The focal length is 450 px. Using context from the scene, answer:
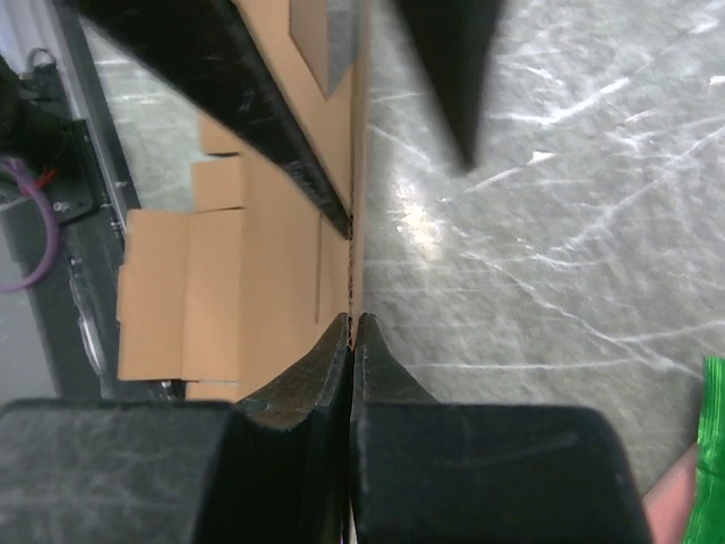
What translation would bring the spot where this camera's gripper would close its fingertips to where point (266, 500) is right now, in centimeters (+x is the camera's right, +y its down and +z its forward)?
(-0.6, 0.6, -10.2)

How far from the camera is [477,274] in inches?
17.61

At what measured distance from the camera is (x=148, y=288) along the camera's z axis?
0.464 meters

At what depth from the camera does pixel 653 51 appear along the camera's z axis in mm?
460

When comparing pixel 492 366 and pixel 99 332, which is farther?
pixel 99 332

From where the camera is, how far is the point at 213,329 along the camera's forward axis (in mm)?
463

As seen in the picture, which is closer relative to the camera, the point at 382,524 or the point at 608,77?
the point at 382,524

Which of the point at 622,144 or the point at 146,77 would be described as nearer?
the point at 622,144

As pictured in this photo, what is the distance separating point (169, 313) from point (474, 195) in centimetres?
34.0

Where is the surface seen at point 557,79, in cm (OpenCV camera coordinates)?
(19.8, -20.0, 46.7)

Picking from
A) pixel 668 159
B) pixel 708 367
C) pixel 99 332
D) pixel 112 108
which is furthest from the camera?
pixel 112 108

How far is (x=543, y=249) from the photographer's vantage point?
44.4 centimetres

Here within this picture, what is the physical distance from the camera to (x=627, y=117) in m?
0.454

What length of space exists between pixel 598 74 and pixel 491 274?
0.242 metres

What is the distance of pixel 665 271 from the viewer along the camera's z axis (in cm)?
42.8

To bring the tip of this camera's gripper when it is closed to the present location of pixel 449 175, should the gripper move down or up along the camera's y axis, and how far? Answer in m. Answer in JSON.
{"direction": "up", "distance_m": 0.117}

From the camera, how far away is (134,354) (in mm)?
451

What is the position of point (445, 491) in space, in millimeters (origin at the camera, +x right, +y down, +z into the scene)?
(5, 15, 30)

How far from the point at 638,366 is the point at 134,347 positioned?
49.7 cm

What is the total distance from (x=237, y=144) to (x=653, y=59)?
0.450m

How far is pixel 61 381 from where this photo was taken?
0.475m

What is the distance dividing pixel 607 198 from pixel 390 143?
0.229 metres

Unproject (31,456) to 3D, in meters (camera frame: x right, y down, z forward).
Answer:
(-0.024, 0.013, 0.032)

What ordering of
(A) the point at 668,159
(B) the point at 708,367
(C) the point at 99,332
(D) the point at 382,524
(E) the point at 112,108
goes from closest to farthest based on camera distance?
1. (D) the point at 382,524
2. (B) the point at 708,367
3. (A) the point at 668,159
4. (C) the point at 99,332
5. (E) the point at 112,108

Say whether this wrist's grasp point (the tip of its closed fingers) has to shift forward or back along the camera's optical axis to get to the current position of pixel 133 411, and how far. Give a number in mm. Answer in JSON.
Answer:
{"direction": "back", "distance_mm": 116}

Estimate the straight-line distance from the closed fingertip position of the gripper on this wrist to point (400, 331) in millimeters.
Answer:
303

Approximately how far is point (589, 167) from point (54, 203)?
586 millimetres
